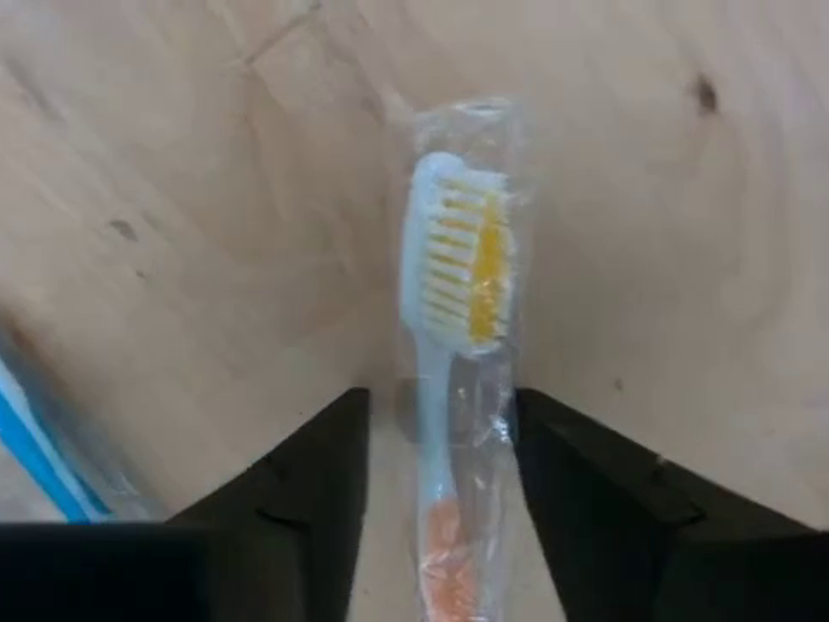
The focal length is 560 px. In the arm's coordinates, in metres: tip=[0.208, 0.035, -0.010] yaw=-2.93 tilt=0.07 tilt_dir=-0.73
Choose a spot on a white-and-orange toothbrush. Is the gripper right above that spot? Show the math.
White-and-orange toothbrush: pixel (458, 296)
Spot straight below the gripper: (441, 408)
Error right in the image ~ 0.000 m
Error up in the image ~ 0.025 m
Image right, in the arm's axes = (cos(yaw), sin(yaw)) = (cos(-2.93), sin(-2.93)) = (-0.978, -0.210)
Image up, in the arm's axes = (-sin(yaw), cos(yaw)) = (0.210, -0.978)
Move = error right * image right + error up * image up = 0.000 * (-0.978, -0.210) + 0.025 * (0.210, -0.978) = (0.005, -0.024) m
Target = tip + move = (0.208, 0.035) + (0.005, -0.024) = (0.213, 0.011) m
Length of the move = sqrt(0.005**2 + (-0.024)**2) = 0.025 m
Lined up (within 0.02 m)? 0.025 >= 0.02, so no
